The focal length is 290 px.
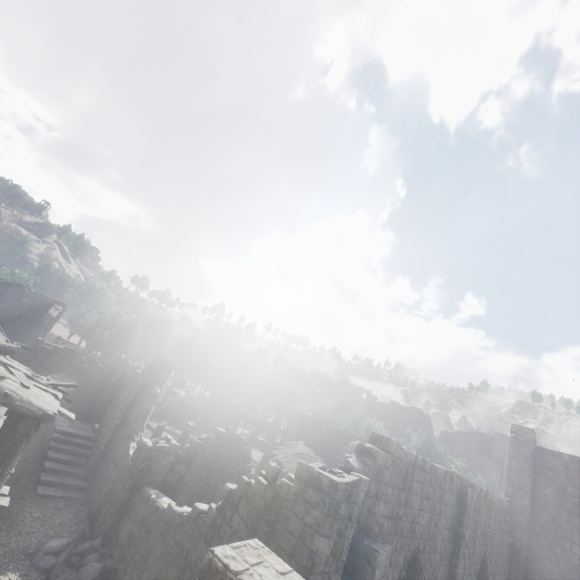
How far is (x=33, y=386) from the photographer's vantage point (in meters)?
10.6

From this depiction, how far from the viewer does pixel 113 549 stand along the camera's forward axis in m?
11.4

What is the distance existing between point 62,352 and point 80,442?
25.4 feet

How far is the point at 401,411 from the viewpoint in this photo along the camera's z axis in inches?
1907

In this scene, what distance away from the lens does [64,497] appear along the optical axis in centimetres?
1457

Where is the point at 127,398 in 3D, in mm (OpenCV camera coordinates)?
(-10246, 6821, 18266)

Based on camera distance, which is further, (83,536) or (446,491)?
(83,536)

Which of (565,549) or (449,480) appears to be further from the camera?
(565,549)

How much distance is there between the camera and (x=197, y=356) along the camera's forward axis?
4356 cm

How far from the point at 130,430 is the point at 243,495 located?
10579 mm

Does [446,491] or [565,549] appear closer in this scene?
[446,491]

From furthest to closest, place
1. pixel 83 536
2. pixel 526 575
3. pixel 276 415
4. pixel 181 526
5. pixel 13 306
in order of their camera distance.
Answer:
1. pixel 276 415
2. pixel 13 306
3. pixel 526 575
4. pixel 83 536
5. pixel 181 526

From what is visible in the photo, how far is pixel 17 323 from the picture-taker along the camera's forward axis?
35.0m

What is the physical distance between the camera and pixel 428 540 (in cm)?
1050

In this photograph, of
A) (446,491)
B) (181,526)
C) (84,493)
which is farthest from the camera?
(84,493)

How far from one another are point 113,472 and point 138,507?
420 cm

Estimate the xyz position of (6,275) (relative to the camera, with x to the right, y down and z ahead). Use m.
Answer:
(-34.52, -1.82, 35.34)

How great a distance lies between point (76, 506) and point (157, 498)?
6402mm

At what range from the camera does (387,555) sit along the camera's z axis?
25.9 feet

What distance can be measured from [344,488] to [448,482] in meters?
7.62

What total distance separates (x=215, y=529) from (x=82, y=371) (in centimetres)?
1986

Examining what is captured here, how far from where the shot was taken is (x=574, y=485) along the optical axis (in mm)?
17578

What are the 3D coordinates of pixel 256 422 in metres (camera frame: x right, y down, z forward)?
(-3.93, 15.34, 33.50)
